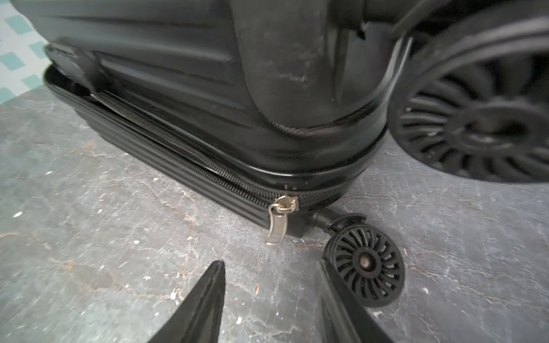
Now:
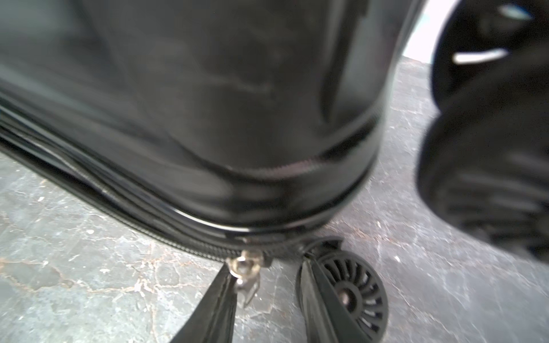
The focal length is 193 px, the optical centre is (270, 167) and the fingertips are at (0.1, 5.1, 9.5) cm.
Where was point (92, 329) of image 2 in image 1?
[136, 330]
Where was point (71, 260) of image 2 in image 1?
[121, 266]
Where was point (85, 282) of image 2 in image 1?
[132, 287]
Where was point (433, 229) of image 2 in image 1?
[469, 261]
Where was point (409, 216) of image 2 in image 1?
[440, 244]
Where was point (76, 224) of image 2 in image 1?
[125, 234]
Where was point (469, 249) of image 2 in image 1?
[513, 286]
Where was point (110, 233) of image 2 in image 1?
[152, 244]
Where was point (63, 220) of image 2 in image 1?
[115, 230]
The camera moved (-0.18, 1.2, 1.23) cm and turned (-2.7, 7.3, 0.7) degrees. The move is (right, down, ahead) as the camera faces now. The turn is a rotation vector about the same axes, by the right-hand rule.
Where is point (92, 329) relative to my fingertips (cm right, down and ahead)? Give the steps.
Same point in image 1: (136, 330)
Lens distortion: small, but non-square pixels can throw off triangulation
Depth: about 14.1 cm
Right of the camera: about -13.1 cm
Down from the camera: about 11.2 cm
From the fingertips = (right, down, depth) - fingertips = (-13.1, 11.2, 14.1) - (0.1, 5.1, 9.5) = (-13.2, 6.1, 4.6) cm
Would closing now pinch that exact spot? no
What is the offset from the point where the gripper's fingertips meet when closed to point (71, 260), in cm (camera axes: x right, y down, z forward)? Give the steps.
Same point in image 1: (121, 266)
Lens distortion: small
Corrected for the turn = (121, 266) rotated by (2.7, -7.3, -0.7) degrees = (83, 268)
Parallax in x = 83 - 71 = 12 px
Pixels from centre = 83 - 270 = -187 px
Depth = (focal length * move right - pixels from centre * move ahead) / parallax = (193 * (-0.18) - (-187) * 1.23) / 12 = (-34.74 - (-230.01)) / 12 = 195.27 / 12 = 16.3 cm
Right of the camera: about -16.9 cm
Down from the camera: about 7.4 cm
From the fingertips = (right, down, depth) - fingertips = (-16.9, 7.4, 16.3) - (0.1, 5.1, 9.5) = (-17.0, 2.3, 6.8) cm
Would closing now pinch that exact spot? no
